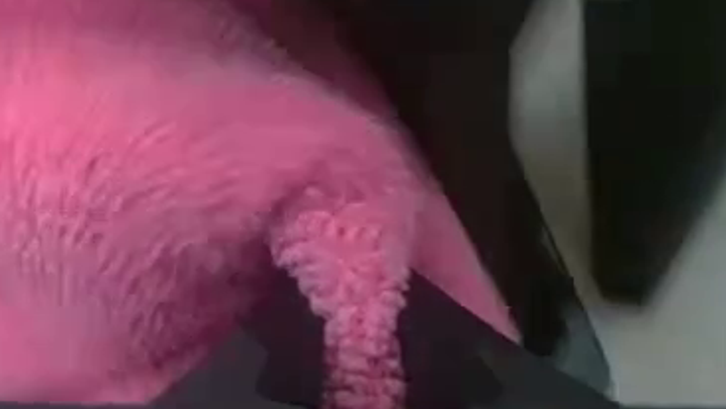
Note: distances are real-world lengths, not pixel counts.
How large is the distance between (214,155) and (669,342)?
0.10 meters

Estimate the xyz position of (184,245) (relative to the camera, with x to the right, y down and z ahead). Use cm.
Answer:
(-2.7, 0.6, 9.4)

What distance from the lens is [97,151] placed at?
0.09 m

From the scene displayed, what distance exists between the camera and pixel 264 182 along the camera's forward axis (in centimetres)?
9.2

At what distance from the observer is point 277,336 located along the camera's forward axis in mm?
71

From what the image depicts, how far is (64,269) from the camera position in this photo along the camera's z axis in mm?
96

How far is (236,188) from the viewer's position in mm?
92

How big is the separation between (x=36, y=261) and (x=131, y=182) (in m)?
0.02

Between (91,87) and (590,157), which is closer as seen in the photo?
(91,87)

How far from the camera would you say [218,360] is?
66 millimetres

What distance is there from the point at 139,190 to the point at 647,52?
0.11 m

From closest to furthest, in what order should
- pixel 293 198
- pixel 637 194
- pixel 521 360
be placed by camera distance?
pixel 521 360, pixel 293 198, pixel 637 194

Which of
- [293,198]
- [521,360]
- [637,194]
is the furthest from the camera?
[637,194]

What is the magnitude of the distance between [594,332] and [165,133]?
0.318ft

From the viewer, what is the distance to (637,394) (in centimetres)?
13.6

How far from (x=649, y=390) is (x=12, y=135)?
0.416 feet

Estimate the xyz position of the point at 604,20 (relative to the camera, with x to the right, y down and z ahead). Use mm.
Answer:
(52, -41, 146)

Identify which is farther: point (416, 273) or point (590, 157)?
point (590, 157)

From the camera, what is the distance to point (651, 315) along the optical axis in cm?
14.4

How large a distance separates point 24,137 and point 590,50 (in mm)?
120

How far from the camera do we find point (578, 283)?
0.14 m

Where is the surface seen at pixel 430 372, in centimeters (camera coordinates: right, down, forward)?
(0.7, 1.7, 7.0)
